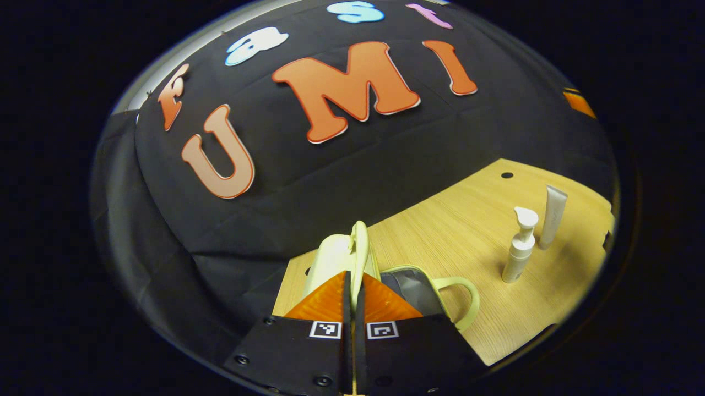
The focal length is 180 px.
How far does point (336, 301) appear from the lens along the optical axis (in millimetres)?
93

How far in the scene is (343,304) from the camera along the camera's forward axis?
9.0cm

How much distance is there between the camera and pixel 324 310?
0.269 ft

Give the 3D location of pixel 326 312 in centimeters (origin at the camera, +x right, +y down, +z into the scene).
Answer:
(-1.4, 7.2, 8.0)

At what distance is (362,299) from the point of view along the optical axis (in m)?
0.10

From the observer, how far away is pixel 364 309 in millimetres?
85

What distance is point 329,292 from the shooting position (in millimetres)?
103

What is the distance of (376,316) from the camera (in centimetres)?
7.7

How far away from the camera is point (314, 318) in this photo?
0.07 metres

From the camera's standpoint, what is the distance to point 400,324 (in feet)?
0.20

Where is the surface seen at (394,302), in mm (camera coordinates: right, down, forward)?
(27, 72, 91)

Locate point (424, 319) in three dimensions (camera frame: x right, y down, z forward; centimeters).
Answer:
(3.6, 6.7, 6.3)
